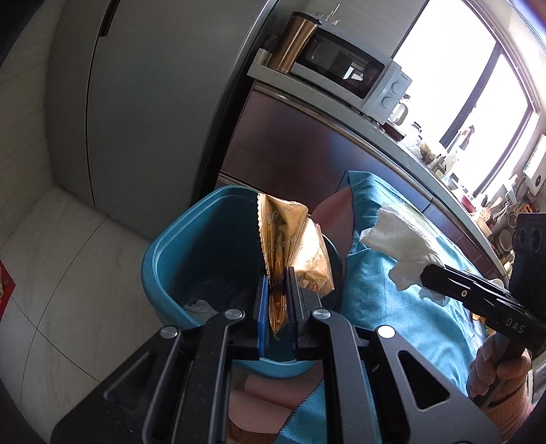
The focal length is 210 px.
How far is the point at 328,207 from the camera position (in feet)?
1.639

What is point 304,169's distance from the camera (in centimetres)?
63.7

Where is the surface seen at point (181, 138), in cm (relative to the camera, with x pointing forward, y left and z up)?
(51.1, 26.1, 22.7)

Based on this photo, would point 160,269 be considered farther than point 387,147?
No

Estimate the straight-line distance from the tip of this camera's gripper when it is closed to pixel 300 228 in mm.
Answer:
34

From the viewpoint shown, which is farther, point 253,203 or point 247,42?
point 247,42

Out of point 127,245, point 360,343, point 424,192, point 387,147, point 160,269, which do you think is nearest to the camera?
point 360,343

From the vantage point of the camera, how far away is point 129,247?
0.770 meters

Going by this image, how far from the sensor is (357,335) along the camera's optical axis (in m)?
0.070

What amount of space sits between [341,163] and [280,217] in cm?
54.3

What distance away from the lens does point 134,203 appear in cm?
69.2

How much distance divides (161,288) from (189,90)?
485 mm

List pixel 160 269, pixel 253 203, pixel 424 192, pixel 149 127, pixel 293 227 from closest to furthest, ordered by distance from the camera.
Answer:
pixel 293 227, pixel 160 269, pixel 253 203, pixel 149 127, pixel 424 192

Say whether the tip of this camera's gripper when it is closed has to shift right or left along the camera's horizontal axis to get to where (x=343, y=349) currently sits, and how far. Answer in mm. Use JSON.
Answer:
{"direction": "right", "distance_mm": 23}

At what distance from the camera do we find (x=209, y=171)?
684 mm

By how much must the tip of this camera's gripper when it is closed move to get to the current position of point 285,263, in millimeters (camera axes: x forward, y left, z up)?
(-9, -6, 10)

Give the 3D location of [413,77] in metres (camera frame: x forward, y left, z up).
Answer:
(0.835, -0.835, 0.869)

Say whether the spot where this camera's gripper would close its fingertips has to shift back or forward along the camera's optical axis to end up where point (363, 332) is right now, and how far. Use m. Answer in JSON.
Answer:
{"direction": "back", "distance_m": 0.058}

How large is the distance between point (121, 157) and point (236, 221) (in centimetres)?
59.0

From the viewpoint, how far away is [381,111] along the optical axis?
64.2cm

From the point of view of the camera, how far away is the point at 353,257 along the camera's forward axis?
0.228m

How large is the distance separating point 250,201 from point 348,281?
165 mm

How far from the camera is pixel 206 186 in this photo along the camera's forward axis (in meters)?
0.723

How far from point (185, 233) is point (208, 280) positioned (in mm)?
169

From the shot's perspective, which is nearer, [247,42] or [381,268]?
[381,268]

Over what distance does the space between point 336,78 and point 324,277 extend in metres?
0.722

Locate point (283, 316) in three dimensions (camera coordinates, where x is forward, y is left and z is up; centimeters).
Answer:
(11.3, -0.4, -5.5)
